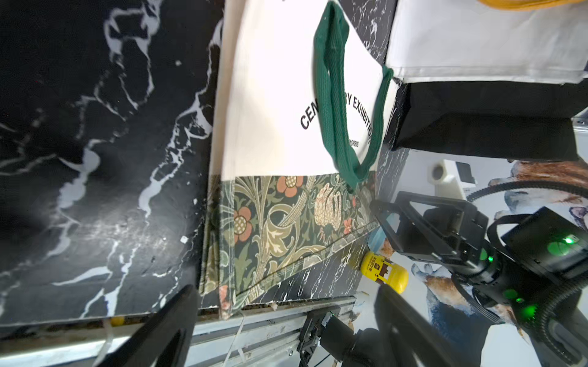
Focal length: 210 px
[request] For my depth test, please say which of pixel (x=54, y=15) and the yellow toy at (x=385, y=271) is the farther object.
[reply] yellow toy at (x=385, y=271)
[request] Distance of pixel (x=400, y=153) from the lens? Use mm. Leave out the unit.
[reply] 633
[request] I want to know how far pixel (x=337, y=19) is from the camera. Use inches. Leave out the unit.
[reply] 7.8
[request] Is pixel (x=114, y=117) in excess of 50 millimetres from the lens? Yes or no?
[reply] yes
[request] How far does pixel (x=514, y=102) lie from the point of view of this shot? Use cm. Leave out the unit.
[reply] 42.4
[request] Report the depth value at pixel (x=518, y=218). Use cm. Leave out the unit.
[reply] 27.3
